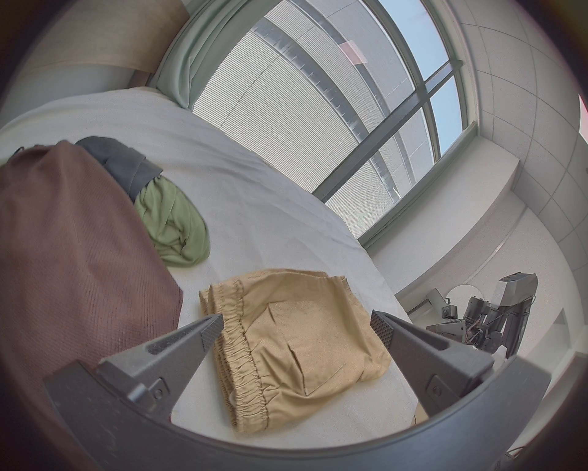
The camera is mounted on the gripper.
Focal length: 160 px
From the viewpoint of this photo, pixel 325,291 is 0.323 meters away.
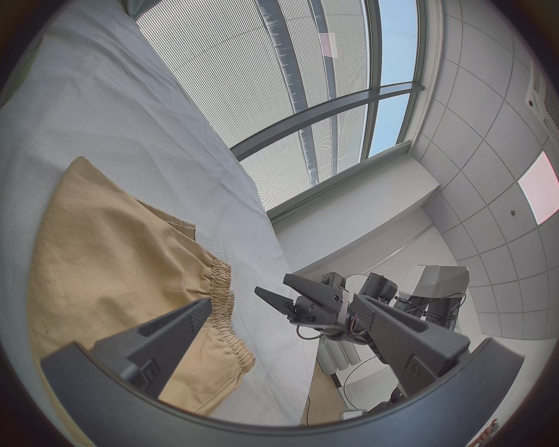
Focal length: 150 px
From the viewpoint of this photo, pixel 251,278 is 0.399 meters away.
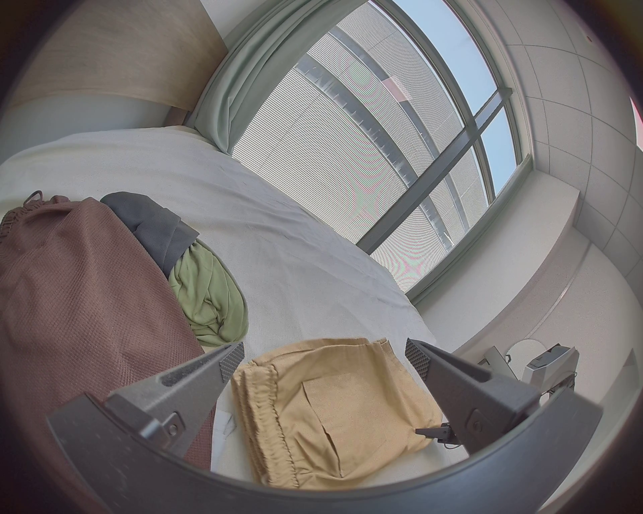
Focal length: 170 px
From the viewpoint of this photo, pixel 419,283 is 1.907 meters away.
